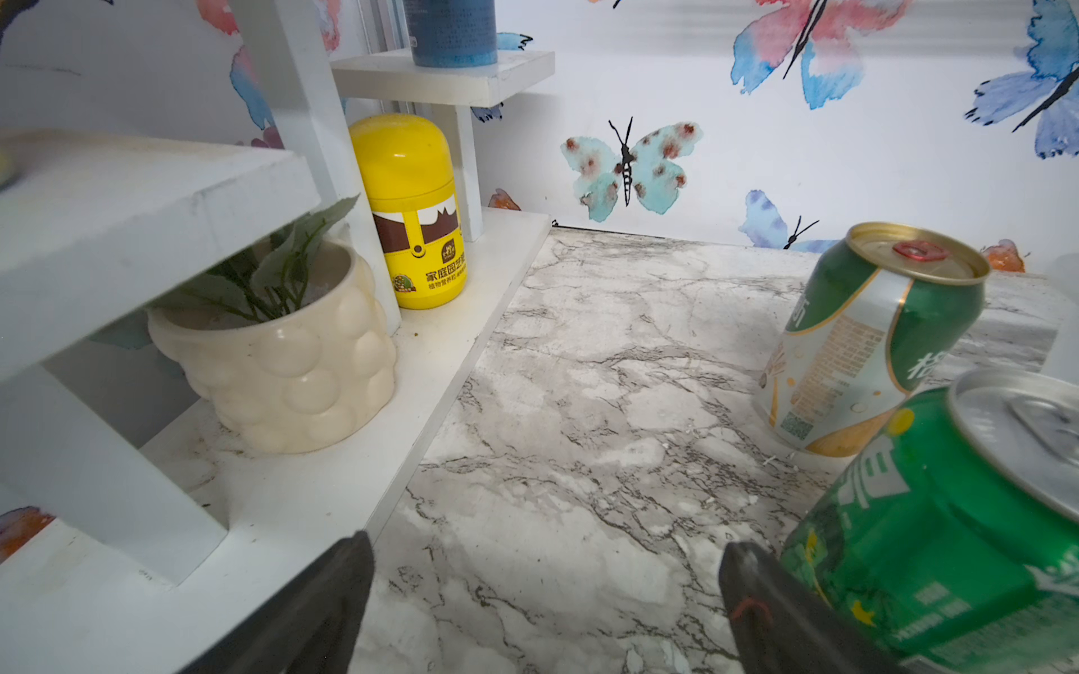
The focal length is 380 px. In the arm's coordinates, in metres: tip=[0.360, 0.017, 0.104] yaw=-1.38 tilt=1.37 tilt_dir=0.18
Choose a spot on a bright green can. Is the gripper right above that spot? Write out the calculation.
Bright green can: pixel (934, 546)
Spot straight below the gripper: (542, 670)
Offset right in the image ~ 0.110 m
Offset up in the image ~ 0.006 m
Image right, in the arm's axes = (cos(yaw), sin(yaw)) = (cos(-1.38), sin(-1.38)) = (0.190, -0.982)
Image up, in the arm's axes = (-sin(yaw), cos(yaw)) = (0.982, 0.190)
Move = offset right * image right + offset up * image up = 0.110 * (0.190, -0.982) + 0.006 * (0.982, 0.190) = (0.027, -0.107) m
Goal = tip + move = (0.360, 0.017) + (0.027, -0.107) = (0.387, -0.090) m
Distance to move = sqrt(0.027**2 + (-0.107)**2) = 0.110 m
Lined up (within 0.02 m)? 0.110 >= 0.02, so no
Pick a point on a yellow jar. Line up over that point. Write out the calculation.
Yellow jar: pixel (402, 148)
Spot straight below the gripper: (542, 670)
Offset right in the image ~ -0.090 m
Offset up in the image ~ 0.219 m
Image right, in the arm's axes = (cos(yaw), sin(yaw)) = (cos(-1.38), sin(-1.38)) = (0.190, -0.982)
Image up, in the arm's axes = (-sin(yaw), cos(yaw)) = (0.982, 0.190)
Move = offset right * image right + offset up * image up = -0.090 * (0.190, -0.982) + 0.219 * (0.982, 0.190) = (0.198, 0.130) m
Goal = tip + move = (0.360, 0.017) + (0.198, 0.130) = (0.558, 0.147) m
Distance to move = sqrt(0.198**2 + 0.130**2) = 0.237 m
Lined up before moving (within 0.02 m)? 0.237 >= 0.02, so no
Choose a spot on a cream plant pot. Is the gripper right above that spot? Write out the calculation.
Cream plant pot: pixel (294, 377)
Spot straight below the gripper: (542, 670)
Offset right in the image ~ -0.116 m
Offset up in the image ~ 0.087 m
Image right, in the arm's axes = (cos(yaw), sin(yaw)) = (cos(-1.38), sin(-1.38)) = (0.190, -0.982)
Image up, in the arm's axes = (-sin(yaw), cos(yaw)) = (0.982, 0.190)
Move = offset right * image right + offset up * image up = -0.116 * (0.190, -0.982) + 0.087 * (0.982, 0.190) = (0.063, 0.130) m
Goal = tip + move = (0.360, 0.017) + (0.063, 0.130) = (0.423, 0.147) m
Distance to move = sqrt(0.063**2 + 0.130**2) = 0.144 m
Lined up (within 0.02 m)? 0.144 >= 0.02, so no
